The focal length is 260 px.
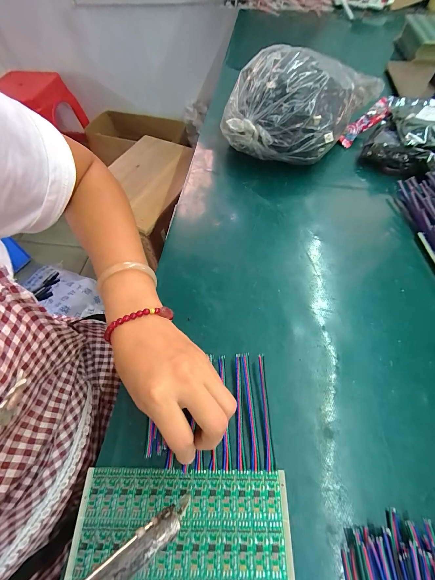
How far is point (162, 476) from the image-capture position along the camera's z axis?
21.4 centimetres

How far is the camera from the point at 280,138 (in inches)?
14.84

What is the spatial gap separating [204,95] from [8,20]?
0.899 m

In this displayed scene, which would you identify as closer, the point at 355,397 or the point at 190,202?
the point at 355,397

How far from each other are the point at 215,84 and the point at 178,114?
28.8cm

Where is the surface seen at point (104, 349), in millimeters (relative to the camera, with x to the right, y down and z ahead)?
(-164, 87, 372)

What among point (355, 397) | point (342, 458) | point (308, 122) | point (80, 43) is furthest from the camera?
point (80, 43)

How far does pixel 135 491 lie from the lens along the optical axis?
209 millimetres

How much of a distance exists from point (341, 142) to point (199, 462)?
53.9cm

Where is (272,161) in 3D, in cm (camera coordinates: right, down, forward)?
(9.2, -21.6, 43.0)

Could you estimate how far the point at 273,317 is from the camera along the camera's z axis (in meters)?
0.292

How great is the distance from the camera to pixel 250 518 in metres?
0.202

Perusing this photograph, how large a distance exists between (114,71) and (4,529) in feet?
5.326

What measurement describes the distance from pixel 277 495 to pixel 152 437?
115 millimetres

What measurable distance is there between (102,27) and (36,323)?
149.9 centimetres

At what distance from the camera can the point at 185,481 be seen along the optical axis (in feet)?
0.699

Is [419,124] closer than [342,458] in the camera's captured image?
No

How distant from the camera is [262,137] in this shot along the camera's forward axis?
0.381 m

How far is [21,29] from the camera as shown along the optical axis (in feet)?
3.701

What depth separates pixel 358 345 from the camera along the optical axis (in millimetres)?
277

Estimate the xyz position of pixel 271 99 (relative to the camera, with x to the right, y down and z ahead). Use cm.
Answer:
(7.8, -27.7, 37.1)

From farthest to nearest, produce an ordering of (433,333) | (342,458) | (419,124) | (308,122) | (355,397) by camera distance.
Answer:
1. (419,124)
2. (308,122)
3. (433,333)
4. (355,397)
5. (342,458)

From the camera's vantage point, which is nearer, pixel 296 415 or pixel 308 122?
pixel 296 415
